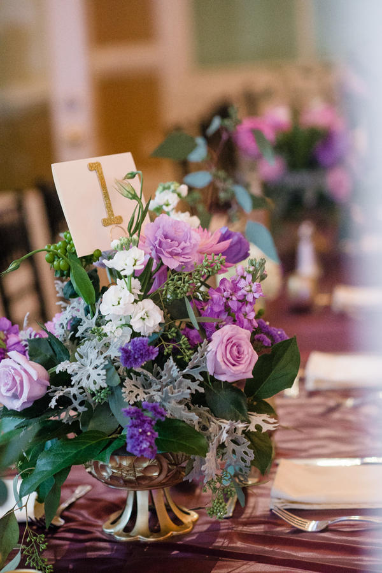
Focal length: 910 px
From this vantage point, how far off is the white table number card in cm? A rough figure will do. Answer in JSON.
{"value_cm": 102}
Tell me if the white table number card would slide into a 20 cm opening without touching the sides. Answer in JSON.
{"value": true}
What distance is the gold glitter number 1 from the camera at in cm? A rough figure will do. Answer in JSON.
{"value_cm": 102}
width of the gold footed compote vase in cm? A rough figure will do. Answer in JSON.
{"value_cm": 12}
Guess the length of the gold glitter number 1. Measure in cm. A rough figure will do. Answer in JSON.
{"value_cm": 7}
